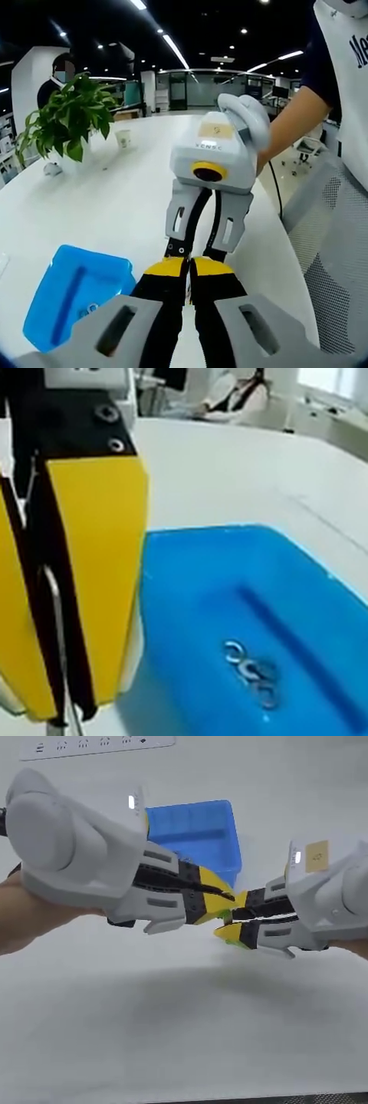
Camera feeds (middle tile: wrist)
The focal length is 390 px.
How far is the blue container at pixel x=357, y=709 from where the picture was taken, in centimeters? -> Approximately 20.8 cm.
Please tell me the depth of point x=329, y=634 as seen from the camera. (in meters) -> Approximately 0.235 m.
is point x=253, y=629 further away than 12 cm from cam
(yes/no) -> Yes.
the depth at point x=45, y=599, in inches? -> Approximately 2.7 in.
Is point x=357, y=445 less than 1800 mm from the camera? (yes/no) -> No.
